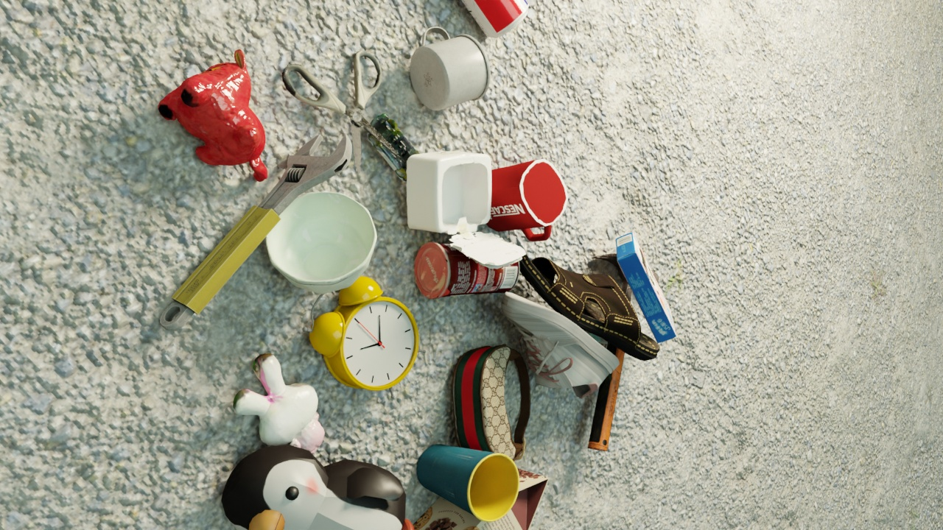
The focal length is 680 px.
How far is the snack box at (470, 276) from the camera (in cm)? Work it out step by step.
Edge pixels: (413, 270), (519, 270)
Physical size parallel to the image plane ≈ 13.6 cm
Size in the image = 519 − 413 = 106 px
Distance = focal length × physical size ÷ size in the image = 680 × 13.6 ÷ 106 = 87.2 cm
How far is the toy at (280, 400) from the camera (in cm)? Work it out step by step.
Edge pixels: (240, 390), (315, 451)
Physical size parallel to the image plane ≈ 10.5 cm
Size in the image = √((315 − 240)² + (451 − 390)²) = 97 px
Distance = focal length × physical size ÷ size in the image = 680 × 10.5 ÷ 97 = 73.6 cm
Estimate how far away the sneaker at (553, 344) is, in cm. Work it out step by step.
Edge pixels: (504, 294), (611, 372)
Physical size parallel to the image plane ≈ 18.2 cm
Size in the image = √((611 − 504)² + (372 − 294)²) = 132 px
Distance = focal length × physical size ÷ size in the image = 680 × 18.2 ÷ 132 = 93.8 cm
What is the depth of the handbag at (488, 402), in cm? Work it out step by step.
Edge pixels: (490, 345), (491, 451)
Physical size parallel to the image plane ≈ 14.3 cm
Size in the image = √((491 − 490)² + (451 − 345)²) = 106 px
Distance = focal length × physical size ÷ size in the image = 680 × 14.3 ÷ 106 = 91.7 cm
